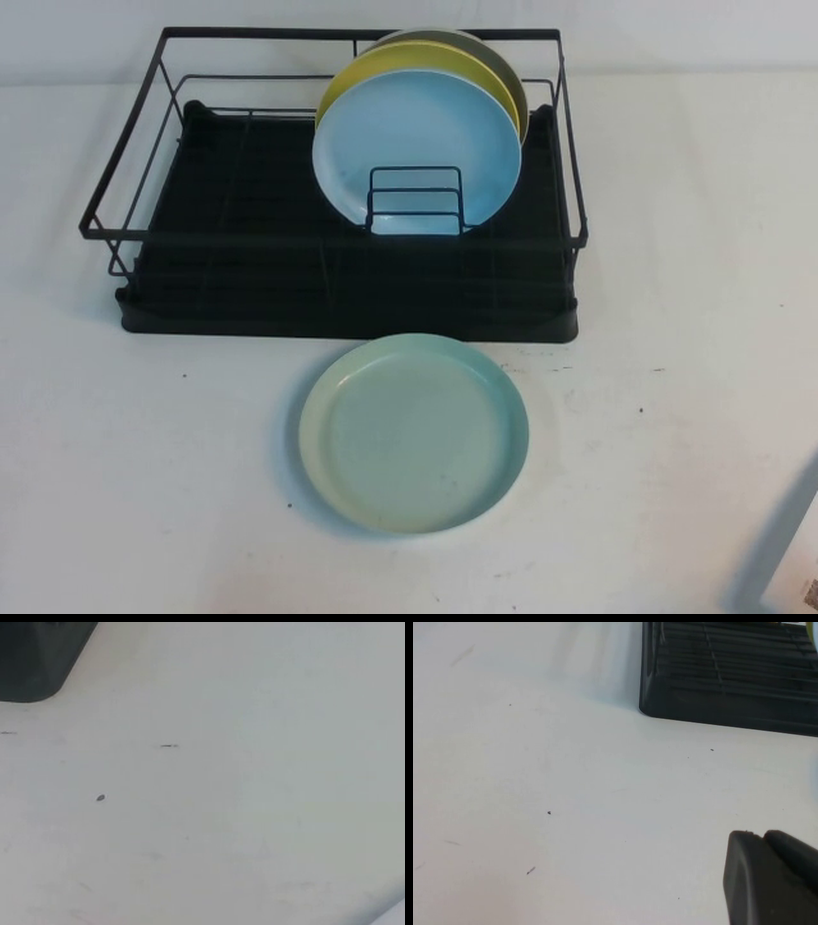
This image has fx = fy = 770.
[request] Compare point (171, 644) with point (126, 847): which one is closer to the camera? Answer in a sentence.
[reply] Between point (171, 644) and point (126, 847), the one closer to the camera is point (126, 847).
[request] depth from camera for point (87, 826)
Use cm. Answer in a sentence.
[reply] From where the picture was taken, point (87, 826) is about 33 centimetres away.
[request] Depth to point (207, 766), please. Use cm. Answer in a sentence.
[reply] The scene depth at point (207, 766) is 36 centimetres.
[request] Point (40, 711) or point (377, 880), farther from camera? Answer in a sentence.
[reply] Comparing how far point (40, 711) and point (377, 880) are from the camera, the farther is point (40, 711).
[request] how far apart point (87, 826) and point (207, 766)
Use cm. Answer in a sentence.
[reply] The actual distance between point (87, 826) and point (207, 766) is close to 6 centimetres.
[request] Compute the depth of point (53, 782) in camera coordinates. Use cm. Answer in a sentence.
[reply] The distance between the lens and point (53, 782) is 36 centimetres.
